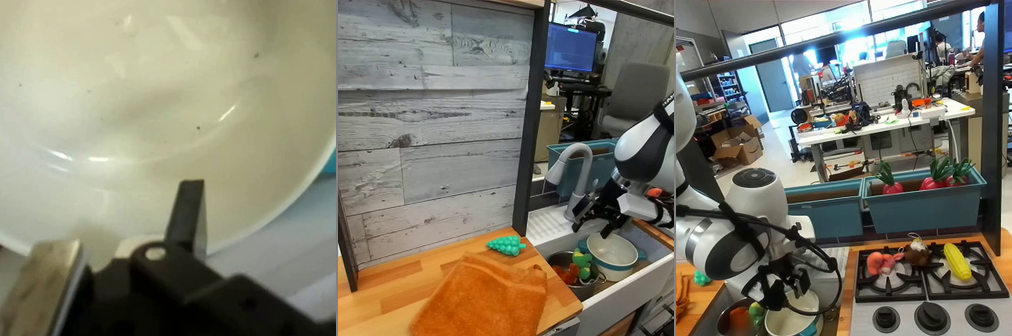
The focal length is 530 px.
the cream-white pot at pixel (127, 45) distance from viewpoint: 19.6 centimetres
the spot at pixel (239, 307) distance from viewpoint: 9.0 centimetres
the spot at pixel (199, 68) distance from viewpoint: 20.3 centimetres
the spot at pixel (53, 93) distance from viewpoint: 19.8 centimetres
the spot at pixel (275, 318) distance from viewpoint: 8.5 centimetres
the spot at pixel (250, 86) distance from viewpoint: 20.5 centimetres
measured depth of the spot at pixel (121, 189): 20.0 centimetres
